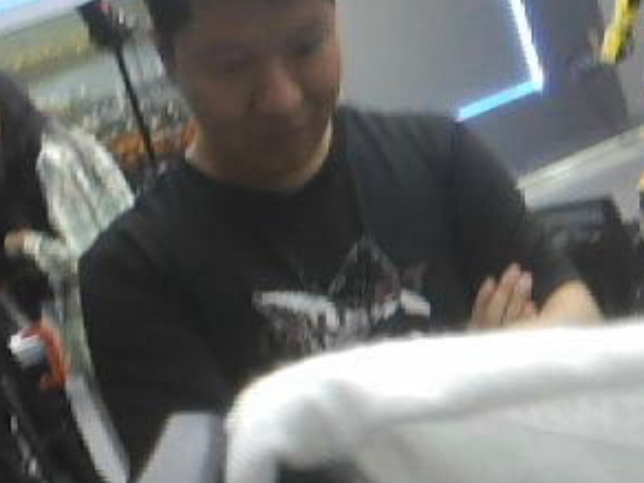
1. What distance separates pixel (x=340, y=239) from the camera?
94.7 cm
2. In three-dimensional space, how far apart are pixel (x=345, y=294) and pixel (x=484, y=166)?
18.9 cm
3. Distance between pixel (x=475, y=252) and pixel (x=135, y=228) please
30.7 cm
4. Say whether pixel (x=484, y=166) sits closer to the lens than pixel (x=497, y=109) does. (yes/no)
Yes
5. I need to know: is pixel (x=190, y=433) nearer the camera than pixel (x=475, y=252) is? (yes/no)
Yes
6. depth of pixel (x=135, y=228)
94.2 cm
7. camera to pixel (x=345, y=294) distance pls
93.9 cm
